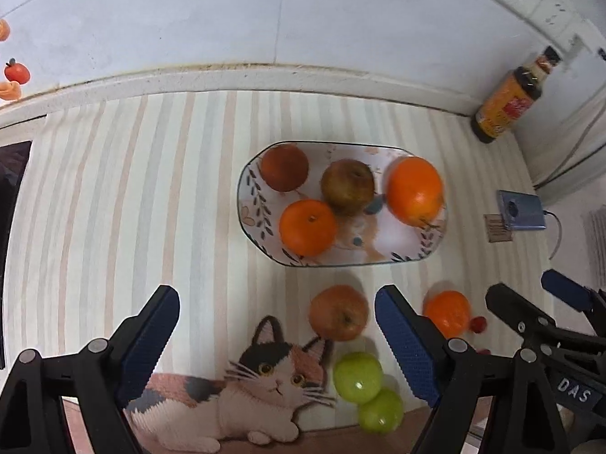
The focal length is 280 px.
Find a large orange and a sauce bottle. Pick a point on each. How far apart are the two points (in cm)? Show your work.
Large orange: pixel (307, 224), depth ≈ 28.3 cm
Sauce bottle: pixel (494, 108), depth ≈ 35.6 cm
Offset in the image plane ≈ 40.7 cm
Depth offset = 35.6 - 28.3 = 7.3 cm
Total distance = sqrt(offset in the image plane^2 + depth offset^2) = sqrt(40.7^2 + 7.3^2) = 41.3 cm
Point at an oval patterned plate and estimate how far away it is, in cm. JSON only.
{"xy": [373, 237], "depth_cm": 33.3}
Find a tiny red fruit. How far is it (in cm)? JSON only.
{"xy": [478, 322], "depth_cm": 29.4}
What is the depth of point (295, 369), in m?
0.28
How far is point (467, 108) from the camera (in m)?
0.42
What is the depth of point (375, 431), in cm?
22.3
